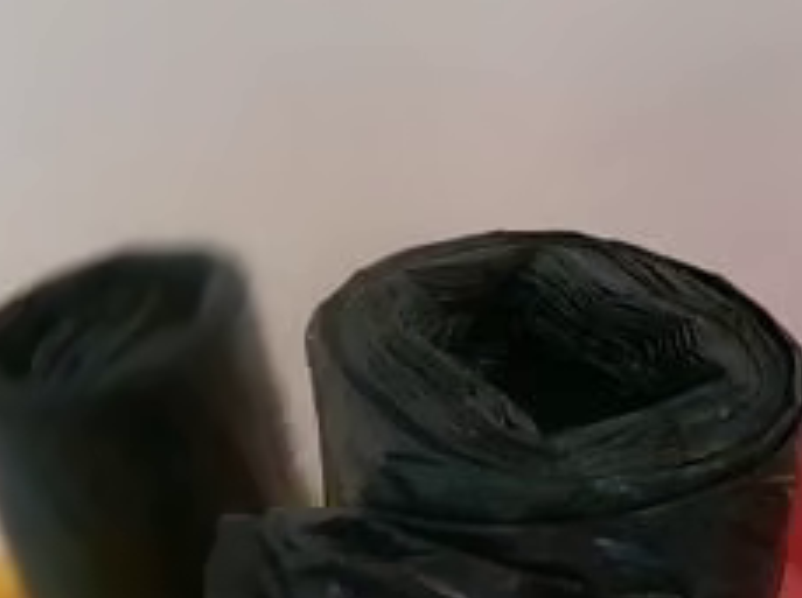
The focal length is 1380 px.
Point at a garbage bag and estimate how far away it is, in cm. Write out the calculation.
Pixel: (117, 393)
Edge pixels: (16, 565), (291, 469)
Apparent span = √((291 − 16)² + (565 − 469)²) = 291 px
Actual span ≈ 4.0 cm
Depth = focal length × actual span ÷ apparent span = 1380 × 4.0 ÷ 291 = 19.0 cm
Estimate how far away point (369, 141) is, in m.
0.32
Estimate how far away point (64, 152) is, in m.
0.29
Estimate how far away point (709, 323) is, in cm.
13.0
